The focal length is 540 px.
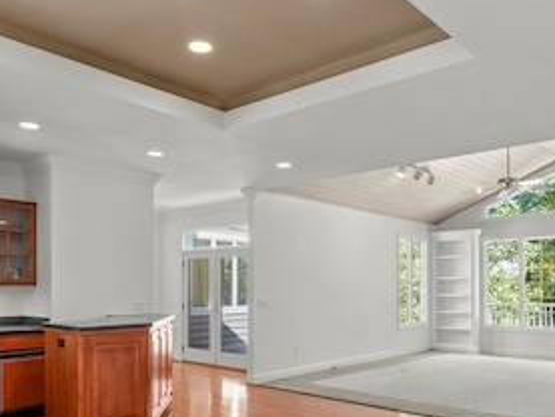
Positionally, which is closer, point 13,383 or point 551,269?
point 13,383

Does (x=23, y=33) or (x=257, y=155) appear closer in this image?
(x=23, y=33)

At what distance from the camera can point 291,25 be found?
351 centimetres

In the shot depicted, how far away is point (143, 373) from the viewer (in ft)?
14.6

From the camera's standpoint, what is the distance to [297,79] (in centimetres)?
430

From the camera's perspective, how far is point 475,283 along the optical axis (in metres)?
10.6

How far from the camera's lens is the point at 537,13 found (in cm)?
285

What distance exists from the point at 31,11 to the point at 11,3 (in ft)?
0.38

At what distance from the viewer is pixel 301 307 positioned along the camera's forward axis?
8171 mm

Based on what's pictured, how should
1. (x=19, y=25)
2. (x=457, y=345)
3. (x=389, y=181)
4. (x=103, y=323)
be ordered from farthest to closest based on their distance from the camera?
1. (x=457, y=345)
2. (x=389, y=181)
3. (x=103, y=323)
4. (x=19, y=25)

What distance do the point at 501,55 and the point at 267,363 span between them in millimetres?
5359

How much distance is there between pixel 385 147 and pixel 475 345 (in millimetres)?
6611

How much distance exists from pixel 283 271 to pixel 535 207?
5.90m

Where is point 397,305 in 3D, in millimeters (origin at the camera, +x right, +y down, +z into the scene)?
(2290, 1898, 10130)

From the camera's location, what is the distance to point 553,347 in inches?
377

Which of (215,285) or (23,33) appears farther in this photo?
(215,285)

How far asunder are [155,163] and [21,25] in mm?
2700

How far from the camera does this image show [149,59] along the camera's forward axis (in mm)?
3969

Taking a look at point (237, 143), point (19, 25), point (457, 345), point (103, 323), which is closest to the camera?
point (19, 25)

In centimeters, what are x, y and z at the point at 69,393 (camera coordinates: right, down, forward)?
(-168, 150, 413)

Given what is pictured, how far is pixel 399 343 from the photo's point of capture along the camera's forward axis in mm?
10020

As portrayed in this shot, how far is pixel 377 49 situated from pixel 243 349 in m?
6.04

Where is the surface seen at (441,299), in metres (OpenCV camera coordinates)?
(3.42, 1.95, 11.11)
